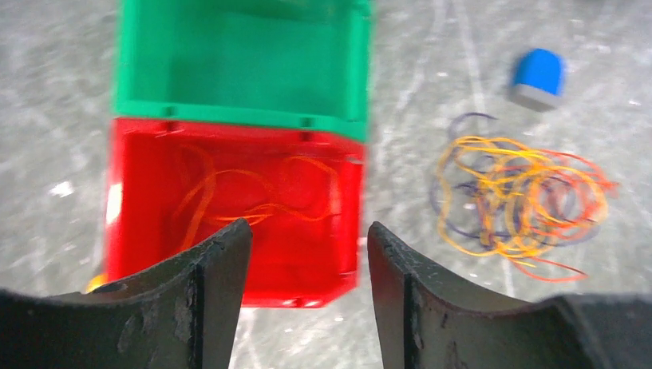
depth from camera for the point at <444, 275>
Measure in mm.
88 millimetres
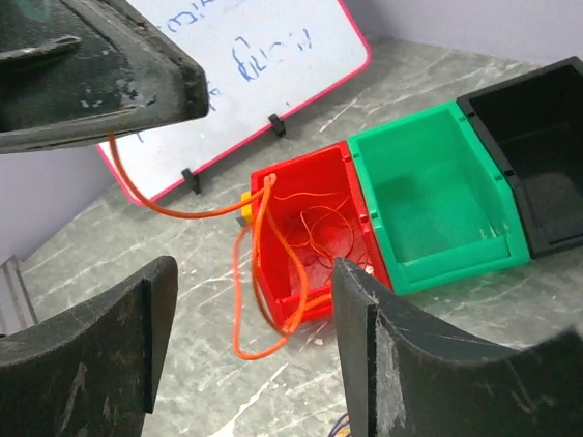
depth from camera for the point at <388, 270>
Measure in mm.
417 millimetres
